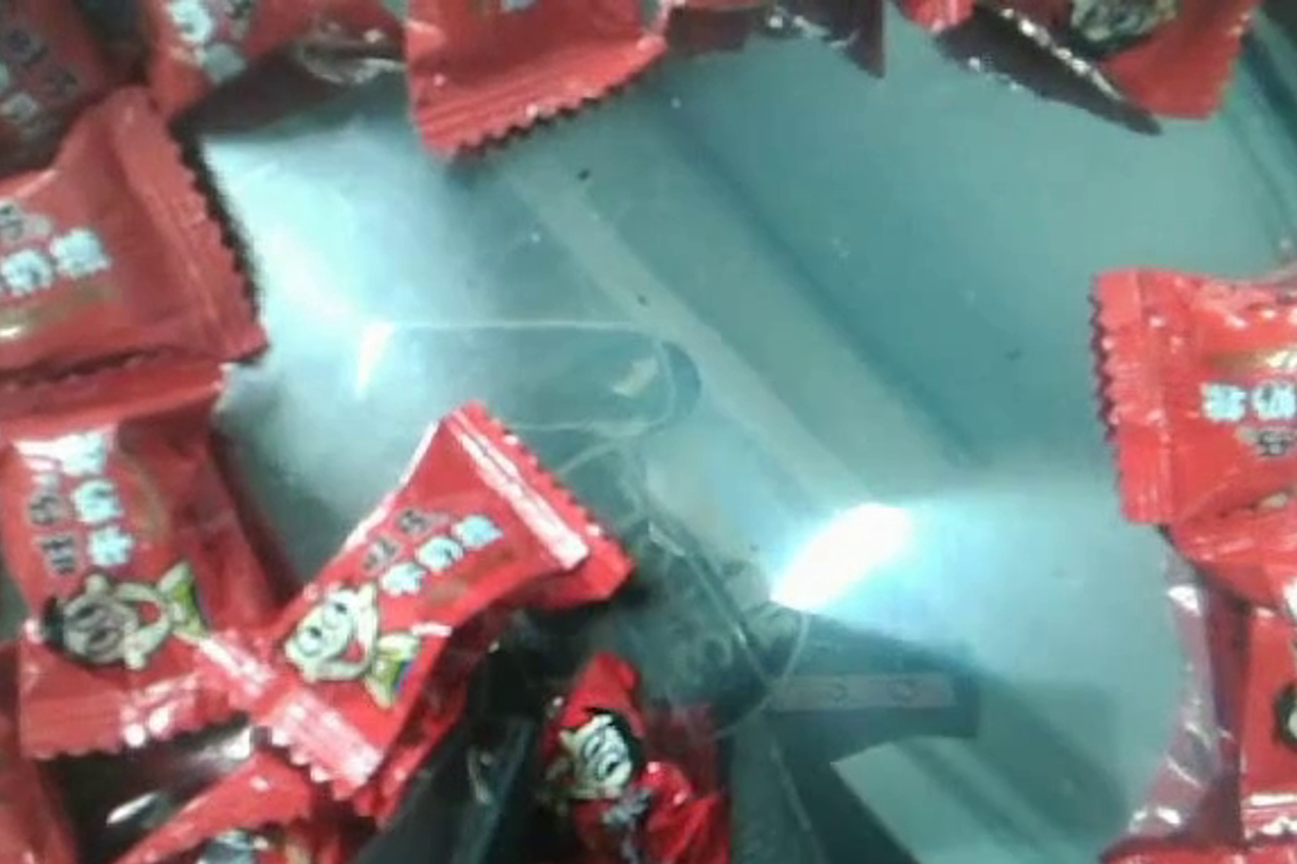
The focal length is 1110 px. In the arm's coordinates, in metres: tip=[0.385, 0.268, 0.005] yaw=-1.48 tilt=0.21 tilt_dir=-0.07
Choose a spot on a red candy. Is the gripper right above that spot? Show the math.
Red candy: pixel (1241, 384)
Going straight down, the gripper lands at: (640, 791)
Gap right in the picture ≈ 0.065 m
Gap up in the picture ≈ 0.044 m
Picture right, in the arm's axes = (cos(yaw), sin(yaw)) = (cos(-1.48), sin(-1.48)) = (0.091, -0.996)
Picture up, in the arm's axes = (-sin(yaw), cos(yaw)) = (0.996, 0.091)
Move = gap right × picture right + gap up × picture up = 0.065 × (0.091, -0.996) + 0.044 × (0.996, 0.091) = (0.050, -0.061) m
Target = tip + move = (0.385, 0.268) + (0.050, -0.061) = (0.435, 0.207) m
Distance to move = √(0.050² + (-0.061)²) = 0.079 m
Lined up (within 0.02 m)? 0.079 ≥ 0.02, so no
